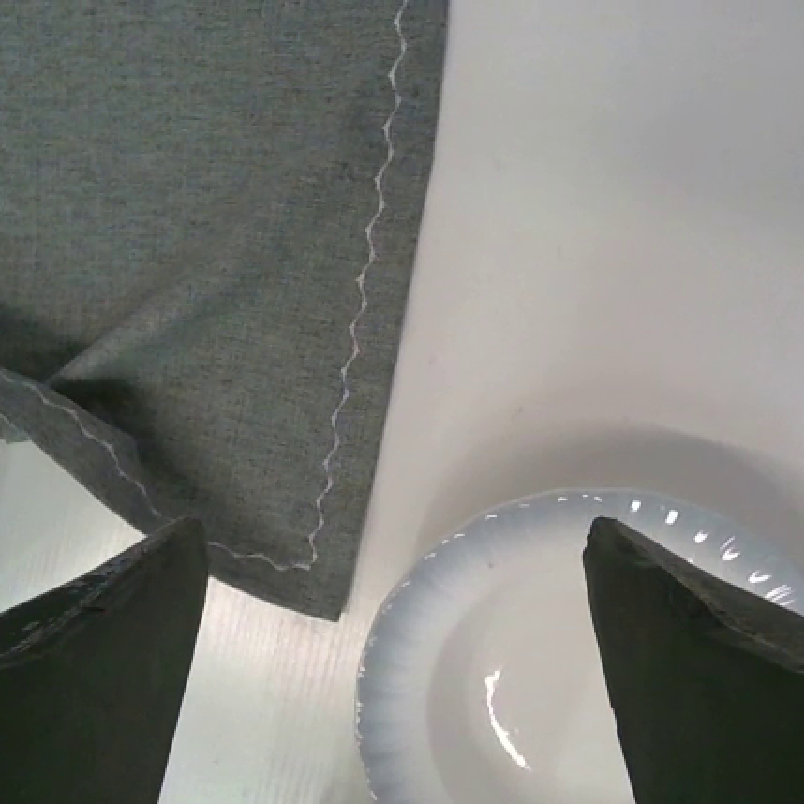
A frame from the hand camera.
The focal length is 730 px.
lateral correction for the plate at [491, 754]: 2 inches right
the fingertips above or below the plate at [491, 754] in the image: above
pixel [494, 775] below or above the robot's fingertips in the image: below
